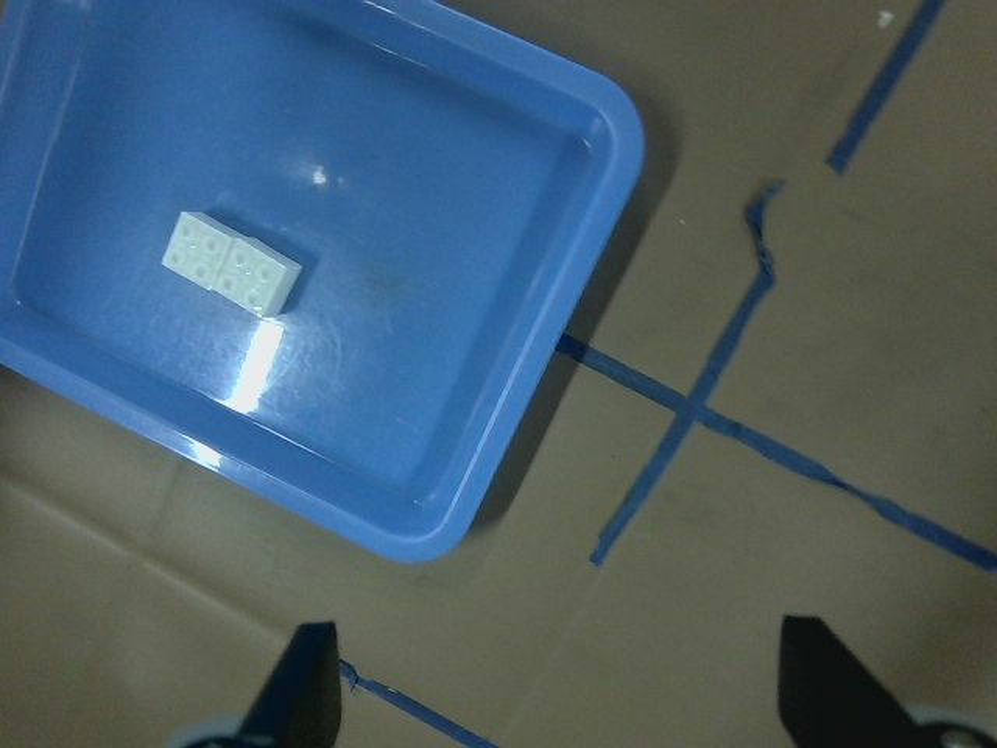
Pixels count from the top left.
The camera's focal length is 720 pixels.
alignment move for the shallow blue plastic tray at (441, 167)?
44 mm left; 140 mm up
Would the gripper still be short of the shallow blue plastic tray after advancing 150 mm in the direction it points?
yes
